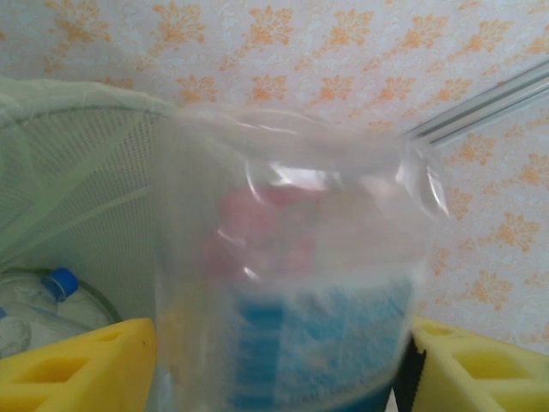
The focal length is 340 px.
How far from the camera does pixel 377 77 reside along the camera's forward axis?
1.516ft

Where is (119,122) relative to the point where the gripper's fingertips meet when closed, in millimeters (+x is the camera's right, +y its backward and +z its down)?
(-80, -82, -79)

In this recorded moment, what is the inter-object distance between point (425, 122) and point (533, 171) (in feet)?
0.57

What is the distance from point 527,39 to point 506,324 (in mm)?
384

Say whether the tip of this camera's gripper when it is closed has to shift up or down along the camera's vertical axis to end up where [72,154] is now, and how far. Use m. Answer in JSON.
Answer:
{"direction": "up", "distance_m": 0.062}

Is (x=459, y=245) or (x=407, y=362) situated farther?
(x=459, y=245)

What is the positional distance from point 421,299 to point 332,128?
0.31m

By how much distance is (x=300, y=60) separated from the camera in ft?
1.36

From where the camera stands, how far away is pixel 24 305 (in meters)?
0.30

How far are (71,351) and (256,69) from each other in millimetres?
400

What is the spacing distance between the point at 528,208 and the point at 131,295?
546 millimetres

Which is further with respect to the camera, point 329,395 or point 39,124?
point 39,124

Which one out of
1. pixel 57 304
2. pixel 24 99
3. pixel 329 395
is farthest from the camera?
pixel 57 304

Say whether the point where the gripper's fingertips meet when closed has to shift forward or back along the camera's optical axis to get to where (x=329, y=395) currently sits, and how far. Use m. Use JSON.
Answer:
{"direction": "back", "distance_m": 0.024}

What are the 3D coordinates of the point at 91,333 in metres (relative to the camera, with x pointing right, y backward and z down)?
(-0.042, -0.079, 0.030)

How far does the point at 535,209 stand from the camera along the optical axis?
47.7 centimetres

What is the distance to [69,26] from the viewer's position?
0.33 m

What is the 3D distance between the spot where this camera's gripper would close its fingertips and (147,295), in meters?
0.30

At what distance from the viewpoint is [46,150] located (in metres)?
0.16

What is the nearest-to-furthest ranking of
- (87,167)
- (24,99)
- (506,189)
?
(24,99), (87,167), (506,189)

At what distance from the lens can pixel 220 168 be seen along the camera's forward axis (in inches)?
9.54

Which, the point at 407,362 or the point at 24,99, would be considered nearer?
the point at 407,362

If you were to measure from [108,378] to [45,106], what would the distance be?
0.11m

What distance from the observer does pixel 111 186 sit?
9.20 inches

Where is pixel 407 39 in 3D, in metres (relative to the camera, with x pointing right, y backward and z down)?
(0.168, -0.409, -0.205)

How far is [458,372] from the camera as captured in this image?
0.06 m

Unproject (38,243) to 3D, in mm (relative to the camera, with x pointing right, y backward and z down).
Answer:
(-193, -278, 30)
